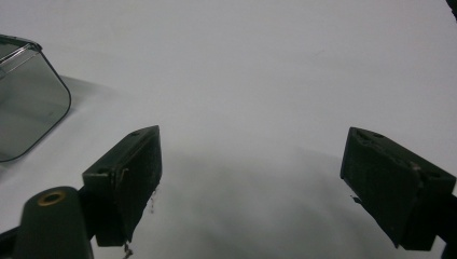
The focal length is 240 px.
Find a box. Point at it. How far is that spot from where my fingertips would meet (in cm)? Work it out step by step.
Where the fingertips would meet: at (246, 143), depth ≈ 11.2 cm
Box: at (25, 101), depth ≈ 13.7 cm
Forward = object depth − fingertip depth = 13.7 − 11.2 = 2.5 cm
Right of the fingertips ≈ -12.8 cm
Down from the fingertips ≈ -2.3 cm
Total distance = √(forward² + right² + down²) = √(2.5² + (-12.8)² + (-2.3)²) = 13.2 cm
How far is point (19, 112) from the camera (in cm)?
13.6
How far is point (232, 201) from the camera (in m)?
0.122
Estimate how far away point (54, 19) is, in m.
0.269
